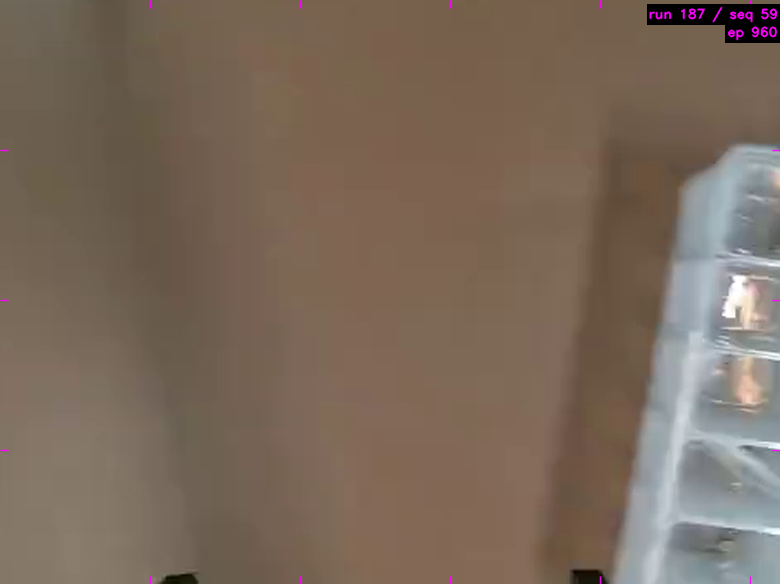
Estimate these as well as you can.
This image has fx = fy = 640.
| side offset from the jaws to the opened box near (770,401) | 251 millimeters right |
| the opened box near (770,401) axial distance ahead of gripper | 295 millimeters |
